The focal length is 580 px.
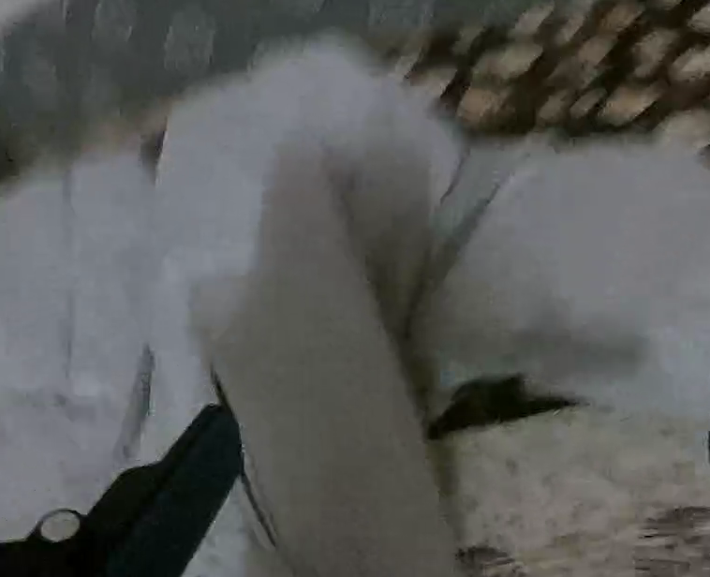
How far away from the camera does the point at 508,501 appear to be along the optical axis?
259mm

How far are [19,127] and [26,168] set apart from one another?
69mm

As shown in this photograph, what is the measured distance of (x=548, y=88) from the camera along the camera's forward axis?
458 mm

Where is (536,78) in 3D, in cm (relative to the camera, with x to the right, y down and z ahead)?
(15.6, -18.6, 47.5)

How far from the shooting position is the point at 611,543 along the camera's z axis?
0.226 m

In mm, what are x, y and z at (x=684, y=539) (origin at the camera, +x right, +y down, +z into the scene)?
(138, 115, 211)

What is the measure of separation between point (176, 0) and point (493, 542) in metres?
0.658

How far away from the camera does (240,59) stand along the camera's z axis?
66.2 cm

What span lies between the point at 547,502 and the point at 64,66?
2.496 feet

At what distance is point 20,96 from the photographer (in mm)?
712

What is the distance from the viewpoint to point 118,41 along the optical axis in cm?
65.9

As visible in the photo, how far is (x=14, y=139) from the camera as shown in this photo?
2.454 feet

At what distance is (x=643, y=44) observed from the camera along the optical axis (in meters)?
0.449

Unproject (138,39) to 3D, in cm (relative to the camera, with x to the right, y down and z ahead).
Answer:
(-28.7, -30.0, 65.6)

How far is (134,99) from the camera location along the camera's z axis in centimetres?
70.4
